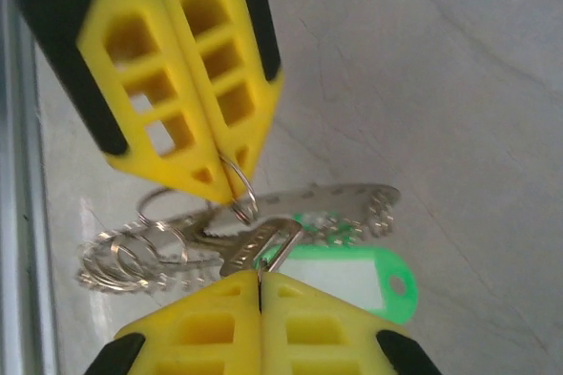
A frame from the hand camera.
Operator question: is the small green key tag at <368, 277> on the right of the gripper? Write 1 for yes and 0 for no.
1
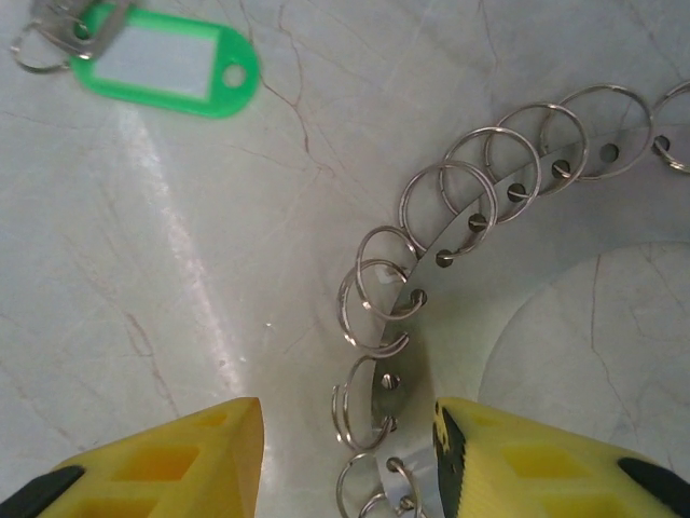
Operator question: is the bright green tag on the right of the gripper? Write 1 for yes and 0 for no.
0
